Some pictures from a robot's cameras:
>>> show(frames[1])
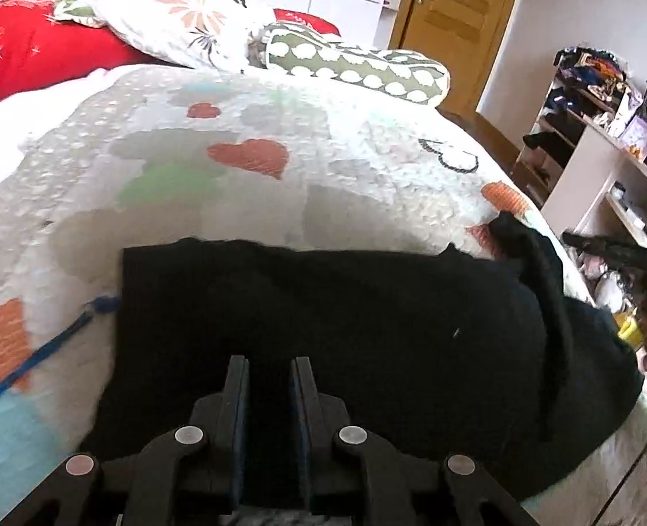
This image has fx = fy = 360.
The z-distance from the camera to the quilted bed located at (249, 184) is 337 mm.
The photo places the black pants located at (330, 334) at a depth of 191 mm.
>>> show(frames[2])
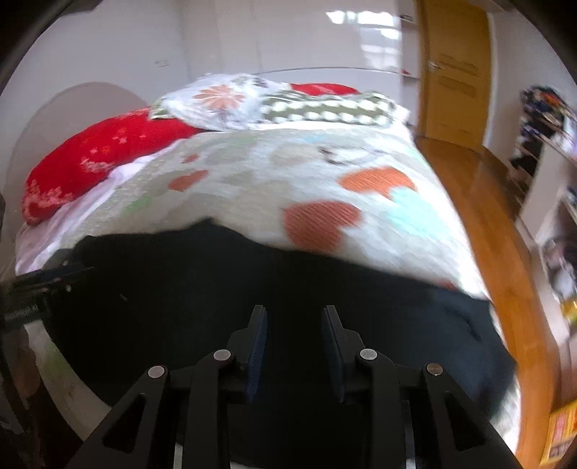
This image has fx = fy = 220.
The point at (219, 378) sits 66 mm from the camera.
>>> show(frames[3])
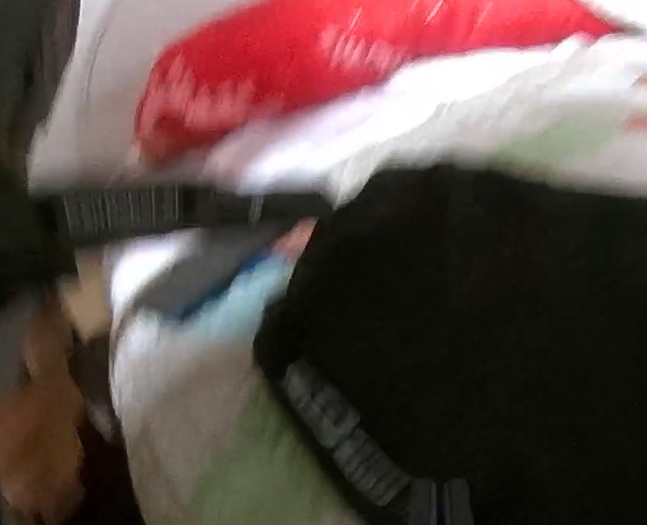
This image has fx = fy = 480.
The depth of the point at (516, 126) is 395 mm.
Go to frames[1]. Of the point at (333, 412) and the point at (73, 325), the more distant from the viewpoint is the point at (73, 325).
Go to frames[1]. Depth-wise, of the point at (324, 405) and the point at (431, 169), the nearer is the point at (324, 405).
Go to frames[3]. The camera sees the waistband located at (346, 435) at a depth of 158 mm.
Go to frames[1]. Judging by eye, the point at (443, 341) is 219 mm from the camera.
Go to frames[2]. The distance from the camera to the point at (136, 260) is 209 mm.
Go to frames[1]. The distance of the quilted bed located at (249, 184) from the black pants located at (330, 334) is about 201 mm.
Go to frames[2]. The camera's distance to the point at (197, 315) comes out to 167 mm.
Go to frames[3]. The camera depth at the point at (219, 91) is 857 mm.
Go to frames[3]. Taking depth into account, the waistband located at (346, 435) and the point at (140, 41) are 1548 mm apart.
